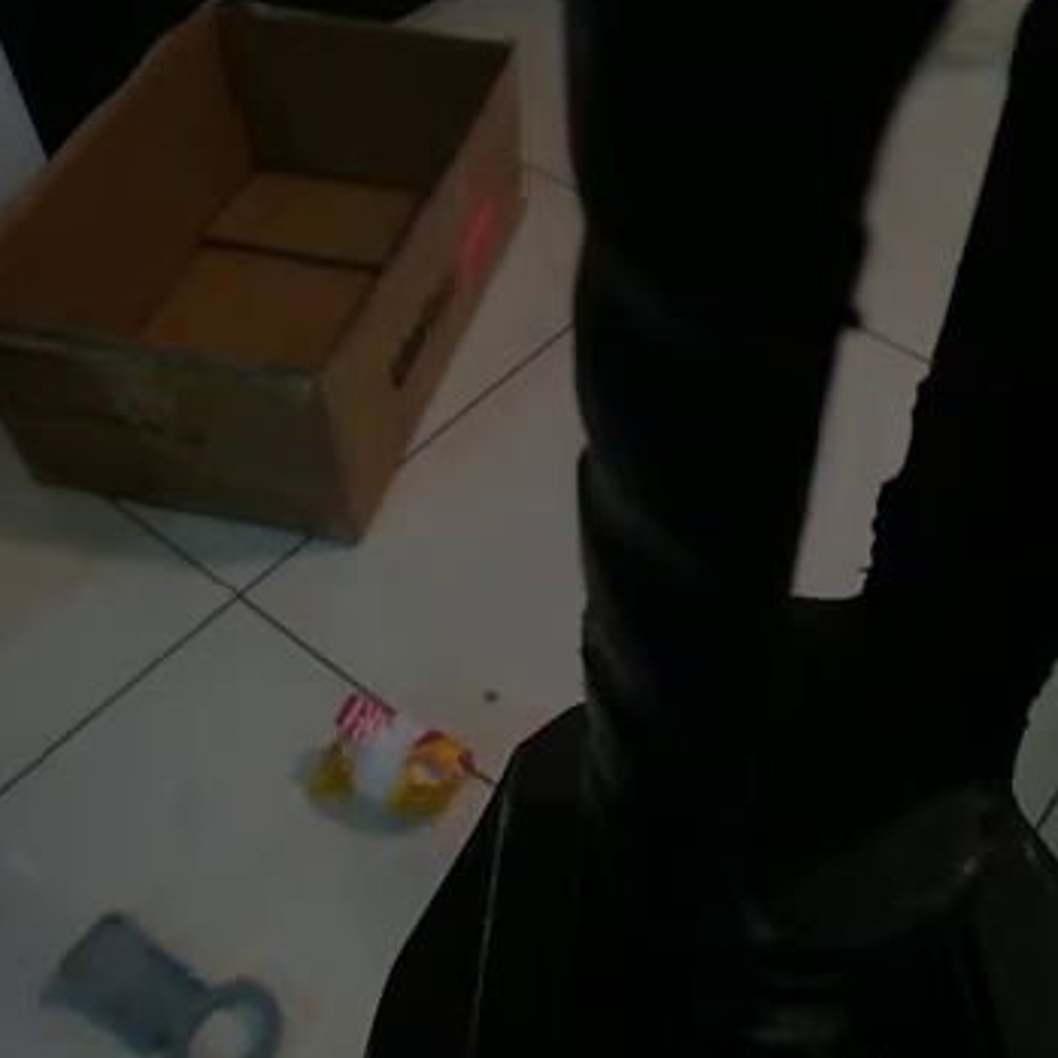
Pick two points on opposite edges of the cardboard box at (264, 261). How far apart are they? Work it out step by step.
Real span ≈ 37.8 cm
Opposite edges: (6, 212), (476, 302)
Apparent span = √((476 − 6)² + (302 − 212)²) = 479 px
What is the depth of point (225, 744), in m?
0.85
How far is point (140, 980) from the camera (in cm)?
75.1
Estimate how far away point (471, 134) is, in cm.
100.5
